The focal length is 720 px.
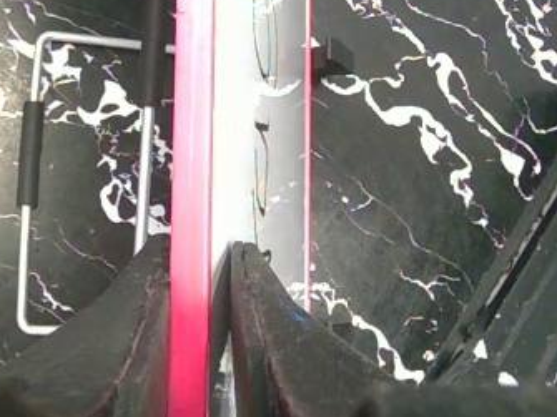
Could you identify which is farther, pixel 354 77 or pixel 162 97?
pixel 354 77

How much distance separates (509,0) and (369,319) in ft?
0.757

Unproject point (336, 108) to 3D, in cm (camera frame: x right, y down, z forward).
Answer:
(3.3, -5.9, 42.3)

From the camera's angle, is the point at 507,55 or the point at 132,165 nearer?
the point at 132,165

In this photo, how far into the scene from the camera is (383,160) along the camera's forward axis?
43.4 cm

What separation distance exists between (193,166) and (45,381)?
4.7cm

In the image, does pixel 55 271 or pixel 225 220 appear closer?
pixel 225 220

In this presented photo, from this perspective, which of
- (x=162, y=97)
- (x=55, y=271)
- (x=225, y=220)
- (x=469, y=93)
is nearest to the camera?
(x=225, y=220)

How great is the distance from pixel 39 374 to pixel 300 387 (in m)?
0.028

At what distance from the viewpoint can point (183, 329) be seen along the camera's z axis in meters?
0.111

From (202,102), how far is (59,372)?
0.052 meters

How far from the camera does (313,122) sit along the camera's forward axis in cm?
41.8

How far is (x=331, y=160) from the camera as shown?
1.378ft

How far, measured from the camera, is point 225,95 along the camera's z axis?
4.92 inches

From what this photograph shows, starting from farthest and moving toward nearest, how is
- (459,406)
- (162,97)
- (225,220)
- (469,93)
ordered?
(469,93), (162,97), (225,220), (459,406)

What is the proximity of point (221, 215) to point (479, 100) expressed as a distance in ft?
1.231

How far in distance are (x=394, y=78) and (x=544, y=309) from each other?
0.176 meters

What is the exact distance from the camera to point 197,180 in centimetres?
11.3

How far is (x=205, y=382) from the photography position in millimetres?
111

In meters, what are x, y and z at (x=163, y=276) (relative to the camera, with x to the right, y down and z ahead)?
(-0.019, 0.011, 0.117)

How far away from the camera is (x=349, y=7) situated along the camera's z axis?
431 mm

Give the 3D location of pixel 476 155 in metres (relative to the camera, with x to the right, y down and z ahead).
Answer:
(0.123, -0.034, 0.461)

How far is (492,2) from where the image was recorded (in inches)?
18.67
